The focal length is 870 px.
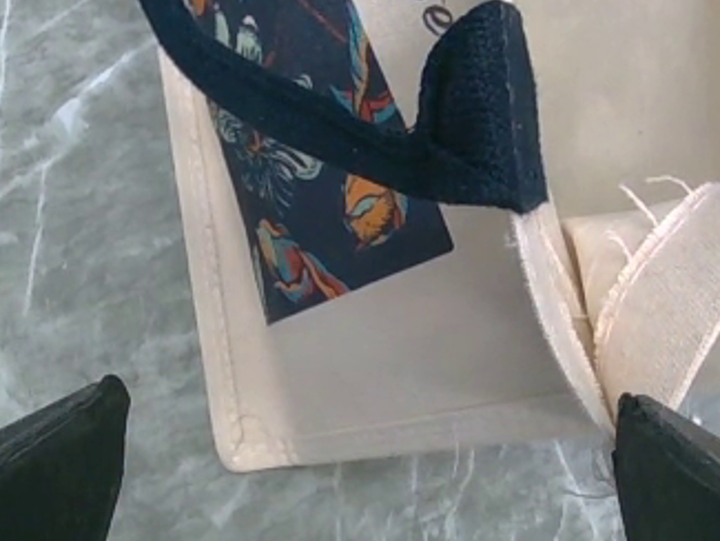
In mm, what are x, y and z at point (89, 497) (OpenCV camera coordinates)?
(-41, 35, 134)

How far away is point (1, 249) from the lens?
337 millimetres

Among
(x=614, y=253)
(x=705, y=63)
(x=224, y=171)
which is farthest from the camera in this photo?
(x=224, y=171)

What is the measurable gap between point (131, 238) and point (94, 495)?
0.23 meters

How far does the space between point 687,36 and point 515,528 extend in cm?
23.0

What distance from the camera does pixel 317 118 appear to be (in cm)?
18.6

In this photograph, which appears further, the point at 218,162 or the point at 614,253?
the point at 218,162

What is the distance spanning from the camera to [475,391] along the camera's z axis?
252 mm

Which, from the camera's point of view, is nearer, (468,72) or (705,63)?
(468,72)

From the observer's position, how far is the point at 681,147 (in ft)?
0.95

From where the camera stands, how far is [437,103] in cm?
15.8

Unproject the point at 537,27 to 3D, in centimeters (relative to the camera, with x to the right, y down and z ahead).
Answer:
(7.4, -10.1, 36.2)

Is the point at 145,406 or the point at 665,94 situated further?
the point at 145,406

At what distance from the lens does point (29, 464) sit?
0.11 meters

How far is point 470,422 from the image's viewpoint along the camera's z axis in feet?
0.85

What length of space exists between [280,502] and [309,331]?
91 mm

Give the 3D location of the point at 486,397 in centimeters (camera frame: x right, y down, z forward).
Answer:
(3.7, 3.7, 24.9)

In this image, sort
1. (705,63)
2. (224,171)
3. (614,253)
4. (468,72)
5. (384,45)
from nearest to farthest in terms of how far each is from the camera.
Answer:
(468,72) < (614,253) < (384,45) < (705,63) < (224,171)

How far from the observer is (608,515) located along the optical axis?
16.53 inches

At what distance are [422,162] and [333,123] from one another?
2.8cm

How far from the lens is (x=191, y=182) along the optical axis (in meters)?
0.37

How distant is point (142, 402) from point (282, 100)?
0.19 metres
